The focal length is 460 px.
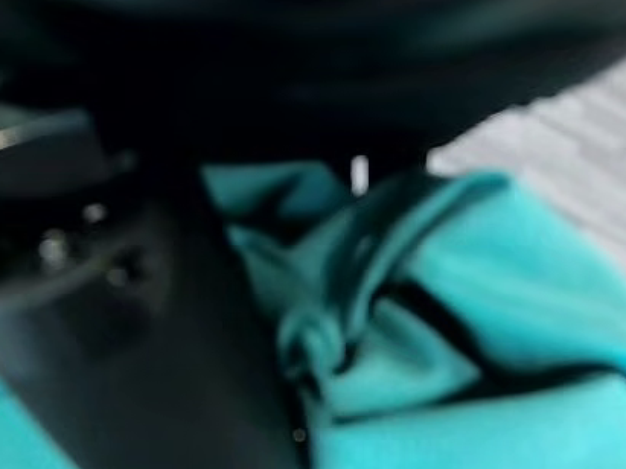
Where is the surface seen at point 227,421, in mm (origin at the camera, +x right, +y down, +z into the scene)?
(-13, 28, 68)

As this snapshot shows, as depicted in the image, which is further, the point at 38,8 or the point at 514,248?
the point at 514,248

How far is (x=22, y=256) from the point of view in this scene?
0.176 ft

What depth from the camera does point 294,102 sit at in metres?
0.059

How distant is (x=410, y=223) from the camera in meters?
0.079

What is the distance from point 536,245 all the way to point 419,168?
2.6cm

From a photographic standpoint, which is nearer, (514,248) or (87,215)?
(87,215)

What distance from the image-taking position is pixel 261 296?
0.261ft

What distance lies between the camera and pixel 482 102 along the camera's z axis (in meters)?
0.063

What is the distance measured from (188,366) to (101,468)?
0.078 feet

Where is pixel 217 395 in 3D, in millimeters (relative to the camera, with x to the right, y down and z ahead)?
(-14, 23, 65)

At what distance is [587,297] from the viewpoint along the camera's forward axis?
3.15 inches

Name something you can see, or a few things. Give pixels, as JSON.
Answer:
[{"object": "teal garment", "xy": [518, 389]}]

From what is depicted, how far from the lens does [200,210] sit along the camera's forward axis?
6.2cm

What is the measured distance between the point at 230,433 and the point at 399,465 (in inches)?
1.09

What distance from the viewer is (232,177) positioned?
3.63 inches

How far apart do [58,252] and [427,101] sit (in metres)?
0.050

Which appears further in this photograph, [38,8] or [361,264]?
[361,264]
